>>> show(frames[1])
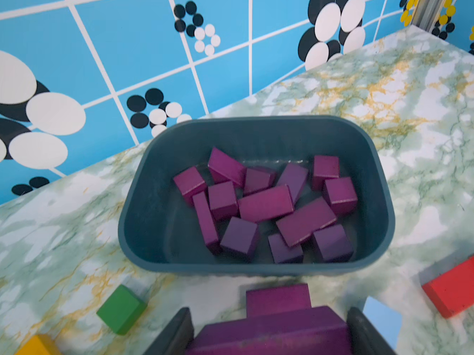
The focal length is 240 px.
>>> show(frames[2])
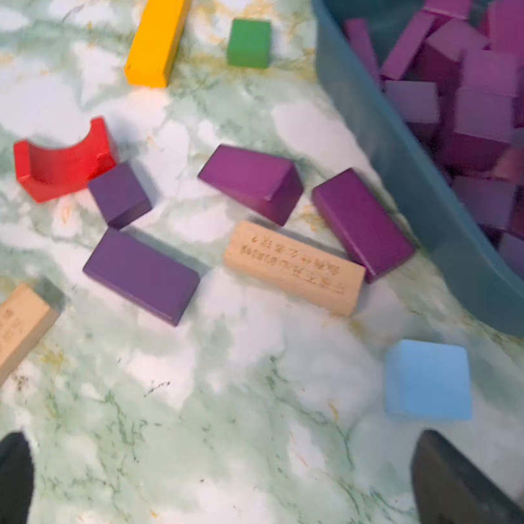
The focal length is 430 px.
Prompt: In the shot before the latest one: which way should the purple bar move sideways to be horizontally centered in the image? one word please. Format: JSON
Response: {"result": "left"}

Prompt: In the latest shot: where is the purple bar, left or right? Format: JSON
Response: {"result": "right"}

